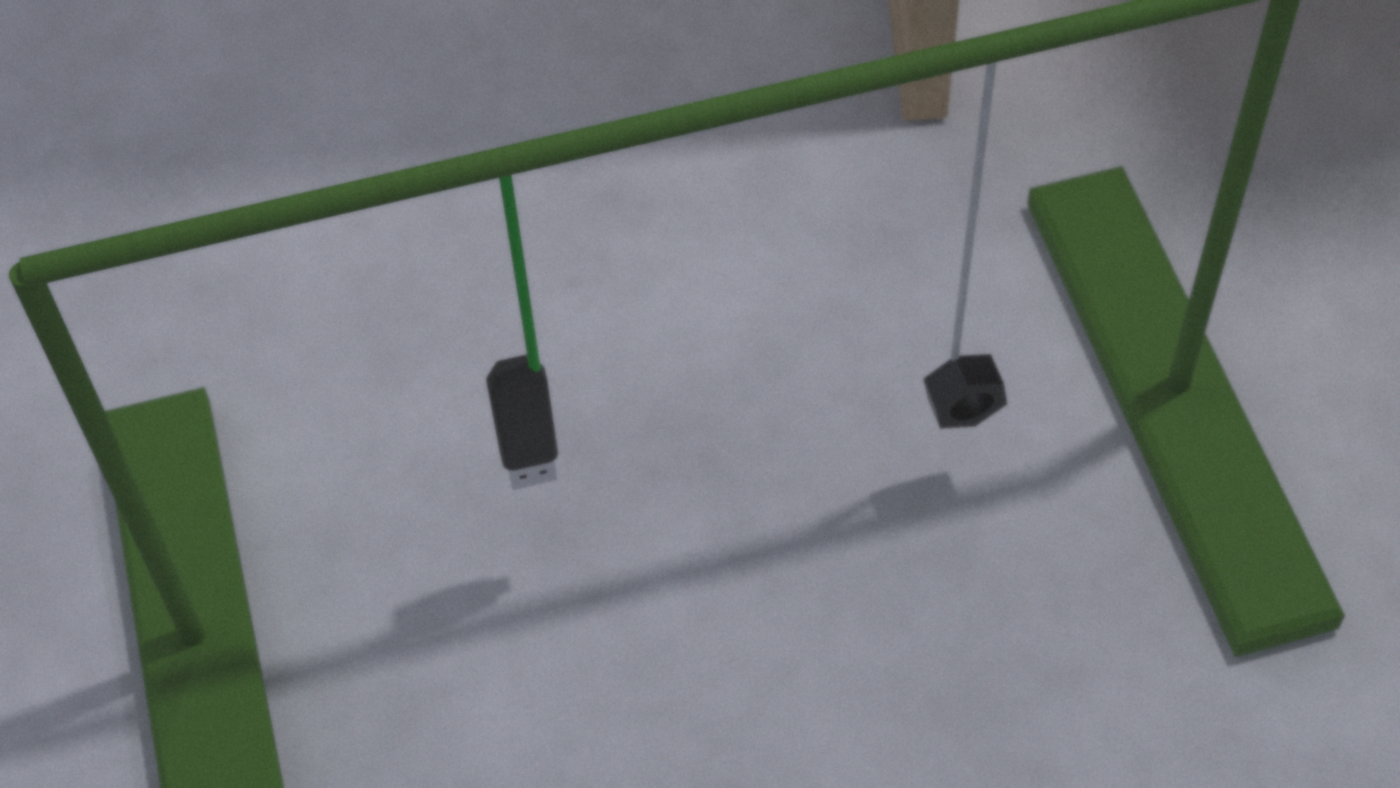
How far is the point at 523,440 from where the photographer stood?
0.562m

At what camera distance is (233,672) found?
0.594 m

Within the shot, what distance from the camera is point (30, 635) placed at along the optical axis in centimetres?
61.5

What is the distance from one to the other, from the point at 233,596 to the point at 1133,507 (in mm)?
249

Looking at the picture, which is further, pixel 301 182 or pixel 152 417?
pixel 301 182

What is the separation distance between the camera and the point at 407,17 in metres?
0.737

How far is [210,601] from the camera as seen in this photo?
60.6cm

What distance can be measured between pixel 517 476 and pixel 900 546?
114mm

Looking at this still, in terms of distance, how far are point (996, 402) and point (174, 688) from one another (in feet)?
0.754

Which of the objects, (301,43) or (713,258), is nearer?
(713,258)

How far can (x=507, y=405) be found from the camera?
0.547 metres

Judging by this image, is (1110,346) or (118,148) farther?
(118,148)

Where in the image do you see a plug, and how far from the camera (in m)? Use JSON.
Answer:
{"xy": [523, 421], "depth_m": 0.555}

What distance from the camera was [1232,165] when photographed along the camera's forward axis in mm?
551

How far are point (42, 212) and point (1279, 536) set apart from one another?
38.3 cm

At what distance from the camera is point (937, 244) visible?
0.681 meters

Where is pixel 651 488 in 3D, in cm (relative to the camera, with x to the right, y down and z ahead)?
(-1.4, 2.7, 63.6)

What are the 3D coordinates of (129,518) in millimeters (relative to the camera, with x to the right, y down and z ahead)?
(-138, 30, 542)
